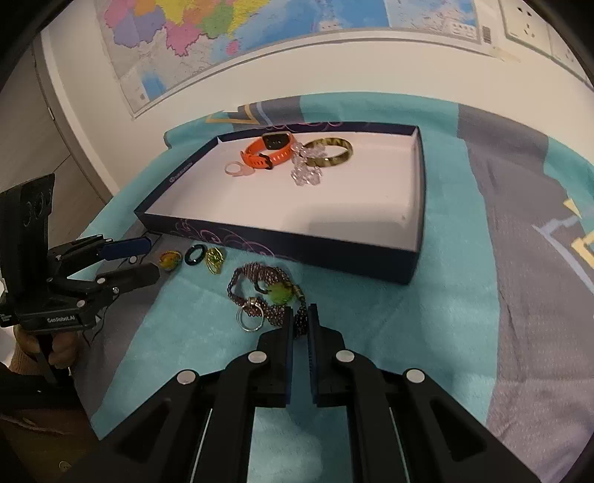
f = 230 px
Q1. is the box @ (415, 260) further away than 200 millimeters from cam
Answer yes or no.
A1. no

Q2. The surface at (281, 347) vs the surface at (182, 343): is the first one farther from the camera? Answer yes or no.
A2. no

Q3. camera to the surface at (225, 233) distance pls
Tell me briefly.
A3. It's roughly 166 millimeters from the lens.

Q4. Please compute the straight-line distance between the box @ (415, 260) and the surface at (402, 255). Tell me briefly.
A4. Best guess: 8 millimeters.

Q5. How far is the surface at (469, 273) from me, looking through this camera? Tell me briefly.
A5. Approximately 119 millimeters.

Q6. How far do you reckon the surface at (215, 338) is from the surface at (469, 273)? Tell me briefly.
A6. They're about 174 millimeters apart.

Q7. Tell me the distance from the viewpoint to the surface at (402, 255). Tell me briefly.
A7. Around 109 millimeters.

